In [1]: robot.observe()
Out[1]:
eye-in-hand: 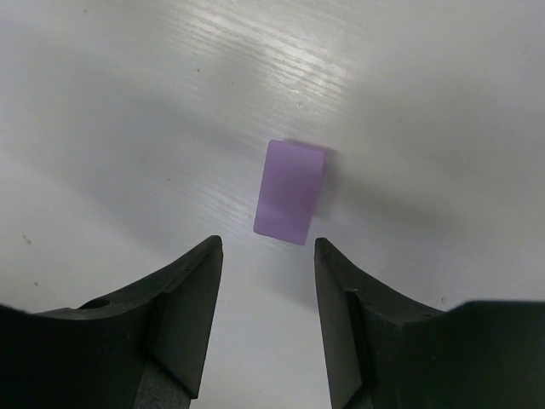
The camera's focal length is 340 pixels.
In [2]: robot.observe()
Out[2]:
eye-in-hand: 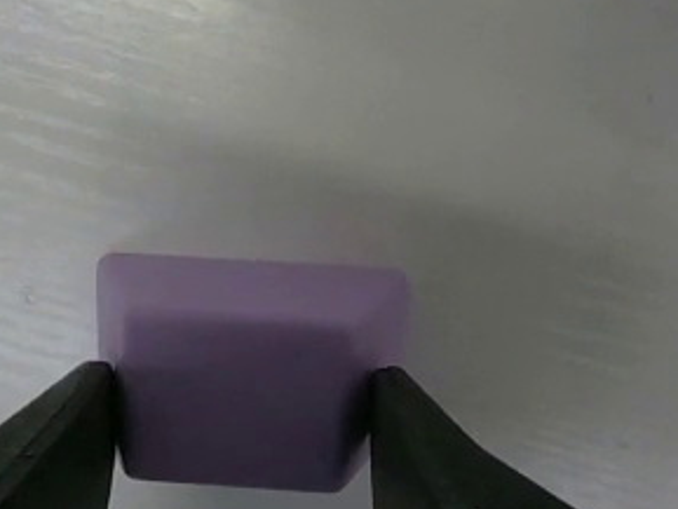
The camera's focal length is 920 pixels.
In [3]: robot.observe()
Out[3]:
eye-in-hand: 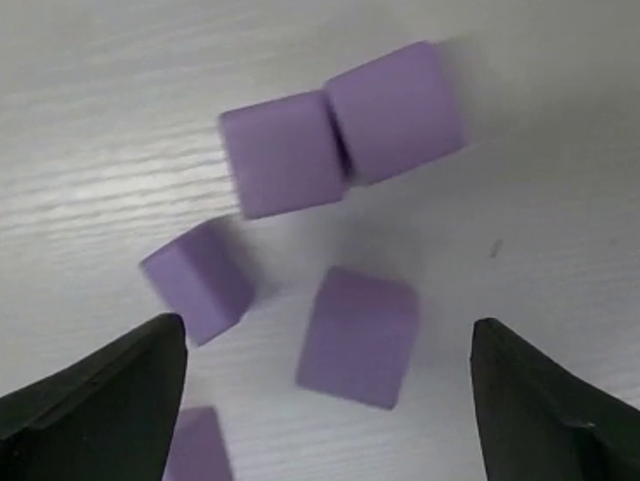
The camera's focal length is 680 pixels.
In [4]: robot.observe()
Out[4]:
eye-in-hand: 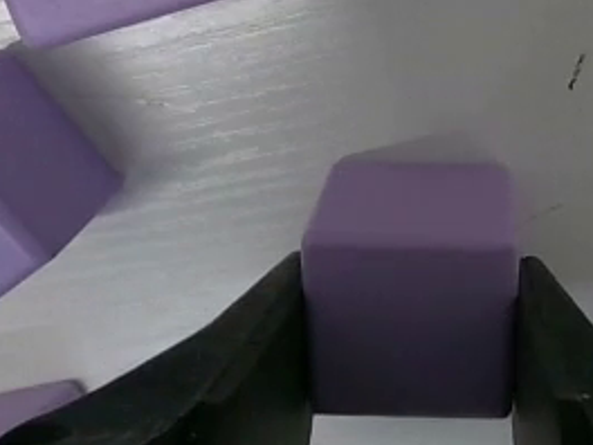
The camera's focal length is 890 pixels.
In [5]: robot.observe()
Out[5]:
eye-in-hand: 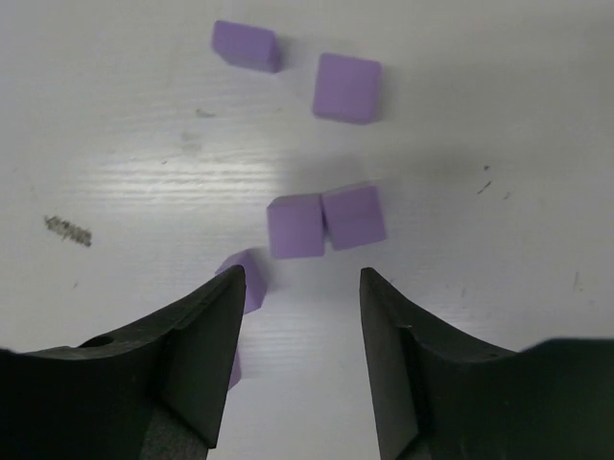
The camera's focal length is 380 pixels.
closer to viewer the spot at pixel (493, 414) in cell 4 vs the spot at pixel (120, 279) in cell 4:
The spot at pixel (493, 414) in cell 4
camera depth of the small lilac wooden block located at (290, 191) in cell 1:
0.174 metres
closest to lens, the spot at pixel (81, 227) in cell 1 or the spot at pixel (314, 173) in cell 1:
The spot at pixel (314, 173) in cell 1
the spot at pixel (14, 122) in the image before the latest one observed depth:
0.140 metres
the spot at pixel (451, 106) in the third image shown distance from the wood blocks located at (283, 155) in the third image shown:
0.046 metres
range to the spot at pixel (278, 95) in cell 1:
0.185 metres
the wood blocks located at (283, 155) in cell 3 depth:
0.183 metres
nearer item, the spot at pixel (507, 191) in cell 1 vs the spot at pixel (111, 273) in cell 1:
The spot at pixel (507, 191) in cell 1
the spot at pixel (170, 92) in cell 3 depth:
0.213 metres
